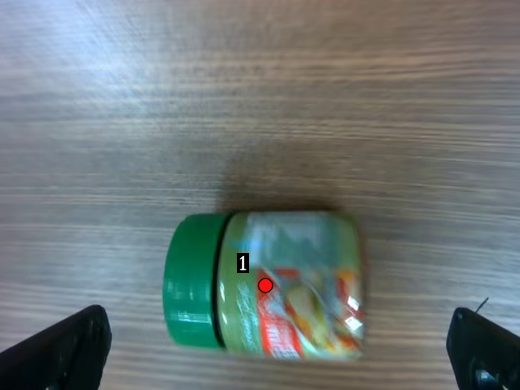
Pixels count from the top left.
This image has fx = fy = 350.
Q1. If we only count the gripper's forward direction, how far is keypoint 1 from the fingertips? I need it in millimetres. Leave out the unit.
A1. 44

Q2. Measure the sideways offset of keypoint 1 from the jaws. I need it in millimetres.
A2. 6 left

